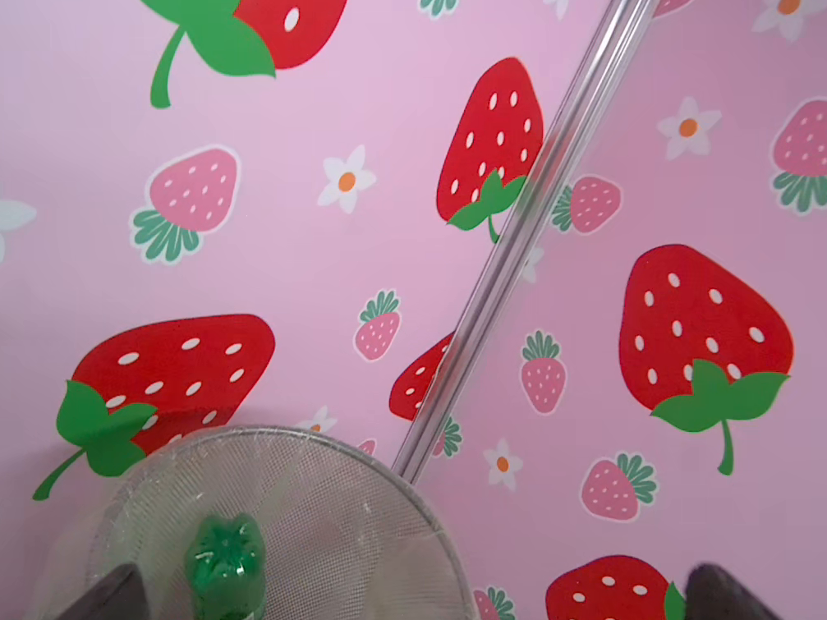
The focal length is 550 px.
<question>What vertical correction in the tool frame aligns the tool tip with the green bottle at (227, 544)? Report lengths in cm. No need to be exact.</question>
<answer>29 cm down</answer>
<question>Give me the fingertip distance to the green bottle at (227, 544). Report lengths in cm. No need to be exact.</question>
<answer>40 cm</answer>
